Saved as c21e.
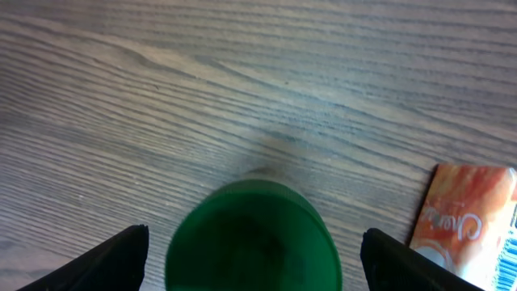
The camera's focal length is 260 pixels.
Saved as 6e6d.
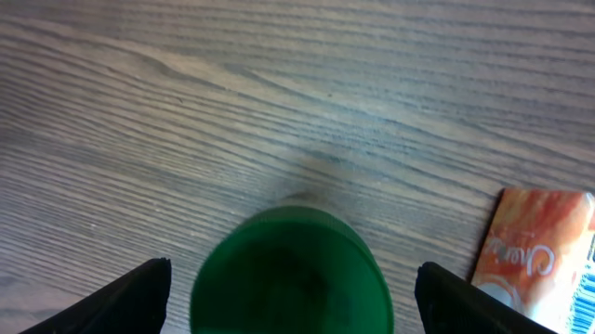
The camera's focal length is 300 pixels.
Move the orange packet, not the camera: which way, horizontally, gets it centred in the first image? left
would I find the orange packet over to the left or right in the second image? right
